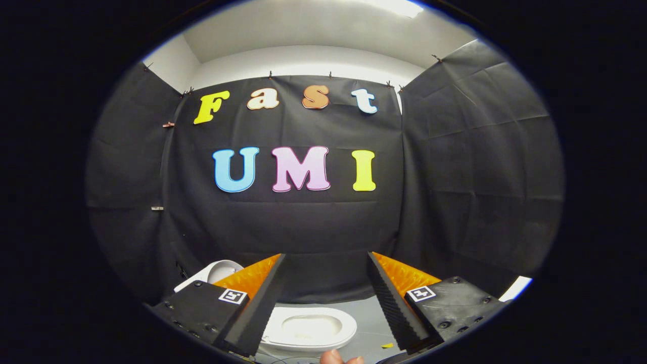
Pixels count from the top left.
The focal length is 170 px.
| camera depth of pixel column 210, row 153 (cm) | 88 |
| camera depth of pixel column 318, row 95 (cm) | 105 |
| camera depth of pixel column 210, row 106 (cm) | 89 |
| camera depth of pixel column 218, row 249 (cm) | 85 |
| camera depth of pixel column 389, row 90 (cm) | 117 |
